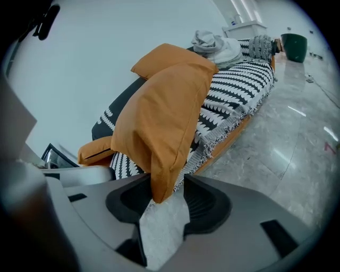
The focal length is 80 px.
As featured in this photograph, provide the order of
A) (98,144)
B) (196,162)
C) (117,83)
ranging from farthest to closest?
(117,83)
(98,144)
(196,162)

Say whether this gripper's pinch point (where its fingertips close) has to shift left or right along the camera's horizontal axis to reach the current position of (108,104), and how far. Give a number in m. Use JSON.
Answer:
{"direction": "left", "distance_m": 0.546}

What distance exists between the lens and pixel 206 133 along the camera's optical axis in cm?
23.7

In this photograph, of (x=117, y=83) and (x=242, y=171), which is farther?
(x=117, y=83)

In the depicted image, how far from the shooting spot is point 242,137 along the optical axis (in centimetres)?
47.8

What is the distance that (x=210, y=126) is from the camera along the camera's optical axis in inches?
9.62

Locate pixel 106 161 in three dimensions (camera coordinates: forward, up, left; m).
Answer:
(0.519, -0.207, 0.512)

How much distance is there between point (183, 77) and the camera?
13.9 centimetres

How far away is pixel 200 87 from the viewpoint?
0.626 feet

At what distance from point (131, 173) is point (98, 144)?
0.354m

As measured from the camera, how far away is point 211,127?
0.793 feet

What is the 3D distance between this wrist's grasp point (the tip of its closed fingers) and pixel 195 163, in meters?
0.152

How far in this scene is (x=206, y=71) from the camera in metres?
0.224

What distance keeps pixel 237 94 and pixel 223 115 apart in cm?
13.0

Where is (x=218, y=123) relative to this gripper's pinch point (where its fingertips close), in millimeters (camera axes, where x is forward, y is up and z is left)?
(130, 91, -162)

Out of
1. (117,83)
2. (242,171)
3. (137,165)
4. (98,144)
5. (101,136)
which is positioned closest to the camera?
(137,165)

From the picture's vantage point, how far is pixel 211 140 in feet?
0.727

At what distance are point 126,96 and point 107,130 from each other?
1.106 ft

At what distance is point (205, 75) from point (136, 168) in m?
0.422

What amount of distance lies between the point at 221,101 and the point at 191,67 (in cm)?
17.3

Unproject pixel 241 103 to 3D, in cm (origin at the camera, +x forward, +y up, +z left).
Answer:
(22.2, 11.5, -25.5)

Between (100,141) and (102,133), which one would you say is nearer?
(100,141)

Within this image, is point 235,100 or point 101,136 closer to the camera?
point 235,100

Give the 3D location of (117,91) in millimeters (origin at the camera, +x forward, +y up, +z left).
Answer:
(555, 373, 458)

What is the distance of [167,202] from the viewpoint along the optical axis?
0.487 m

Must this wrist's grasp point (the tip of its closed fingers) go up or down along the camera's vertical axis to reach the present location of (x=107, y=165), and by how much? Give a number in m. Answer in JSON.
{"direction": "down", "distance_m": 0.189}

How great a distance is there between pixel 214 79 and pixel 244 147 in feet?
1.617
